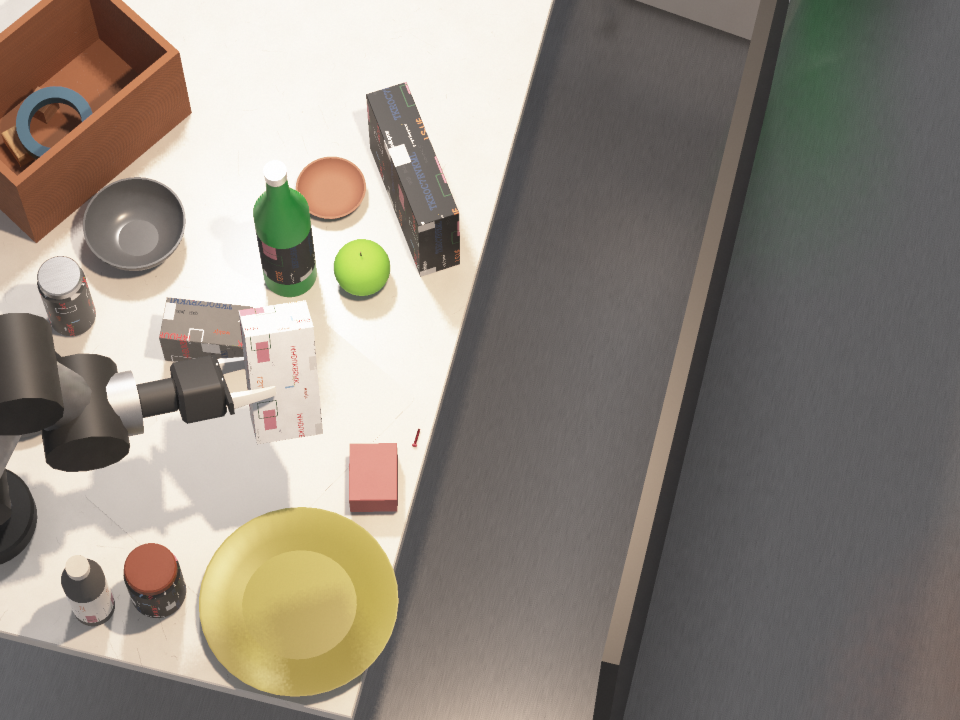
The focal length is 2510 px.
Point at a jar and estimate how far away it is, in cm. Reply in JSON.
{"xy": [154, 580], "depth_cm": 325.2}
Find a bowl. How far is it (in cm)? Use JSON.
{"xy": [331, 187], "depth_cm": 360.2}
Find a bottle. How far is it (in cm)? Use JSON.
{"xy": [284, 235], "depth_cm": 336.3}
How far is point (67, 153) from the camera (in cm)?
345.8
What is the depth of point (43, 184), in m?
3.467
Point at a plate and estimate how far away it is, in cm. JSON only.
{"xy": [298, 601], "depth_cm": 334.4}
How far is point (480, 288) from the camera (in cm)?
458.3
